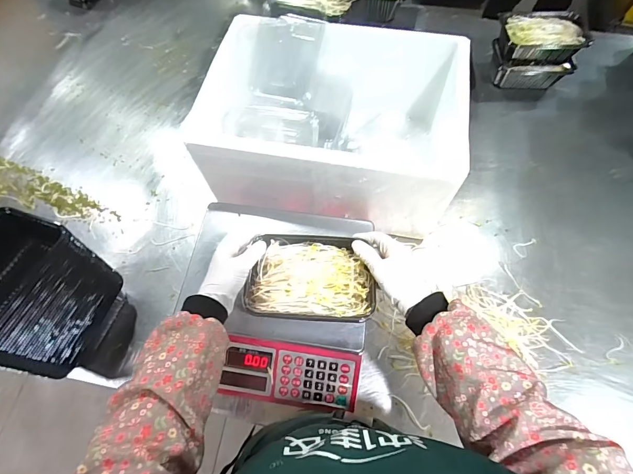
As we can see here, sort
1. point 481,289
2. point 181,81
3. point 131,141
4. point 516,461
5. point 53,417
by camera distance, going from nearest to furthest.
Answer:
point 516,461 → point 481,289 → point 131,141 → point 181,81 → point 53,417

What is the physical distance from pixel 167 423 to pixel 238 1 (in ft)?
3.57

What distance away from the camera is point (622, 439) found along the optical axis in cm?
65.7

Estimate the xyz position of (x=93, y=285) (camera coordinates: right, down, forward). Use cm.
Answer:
(-34.5, 7.5, 53.3)

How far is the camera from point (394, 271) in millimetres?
468

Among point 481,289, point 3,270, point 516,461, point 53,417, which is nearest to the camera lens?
point 516,461

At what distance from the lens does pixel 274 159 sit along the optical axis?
0.55 m

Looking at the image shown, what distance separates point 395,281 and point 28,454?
1.55 m

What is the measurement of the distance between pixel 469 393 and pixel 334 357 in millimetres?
207

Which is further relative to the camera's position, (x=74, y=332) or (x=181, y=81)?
(x=181, y=81)

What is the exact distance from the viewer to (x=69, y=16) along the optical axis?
104.4 cm

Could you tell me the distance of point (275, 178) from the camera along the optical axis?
0.58 metres

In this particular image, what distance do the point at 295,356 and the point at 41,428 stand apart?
132.7cm

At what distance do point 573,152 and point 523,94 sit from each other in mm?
200

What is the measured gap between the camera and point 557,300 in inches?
25.97

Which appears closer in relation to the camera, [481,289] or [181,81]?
[481,289]

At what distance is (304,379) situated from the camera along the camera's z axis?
21.11 inches

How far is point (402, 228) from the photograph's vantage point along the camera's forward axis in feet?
2.17

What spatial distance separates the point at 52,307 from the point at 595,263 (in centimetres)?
91.8

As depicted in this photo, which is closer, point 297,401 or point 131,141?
point 297,401

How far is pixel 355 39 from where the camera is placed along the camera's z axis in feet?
2.15

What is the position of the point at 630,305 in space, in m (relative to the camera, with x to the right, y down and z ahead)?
(0.588, 0.128, 0.654)

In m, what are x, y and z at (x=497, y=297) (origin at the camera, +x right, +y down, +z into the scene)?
(0.334, 0.112, 0.642)
